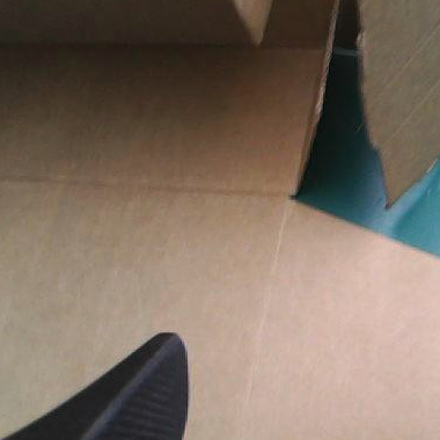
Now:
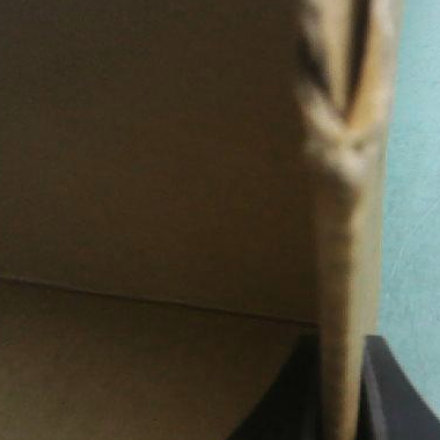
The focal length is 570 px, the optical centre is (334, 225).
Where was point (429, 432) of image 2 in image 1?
on the gripper
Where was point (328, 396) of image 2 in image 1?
on the gripper
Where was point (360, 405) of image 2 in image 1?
on the gripper
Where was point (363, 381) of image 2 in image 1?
on the gripper
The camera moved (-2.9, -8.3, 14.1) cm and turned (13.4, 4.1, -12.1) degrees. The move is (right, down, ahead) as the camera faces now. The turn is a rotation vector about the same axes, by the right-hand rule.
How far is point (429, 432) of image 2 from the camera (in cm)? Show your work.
Match in image 1: it moves with the camera, so can't triangulate
Estimated depth ≈ 8.2 cm
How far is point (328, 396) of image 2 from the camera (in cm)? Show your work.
Match in image 1: it moves with the camera, so can't triangulate
Estimated depth ≈ 9.5 cm
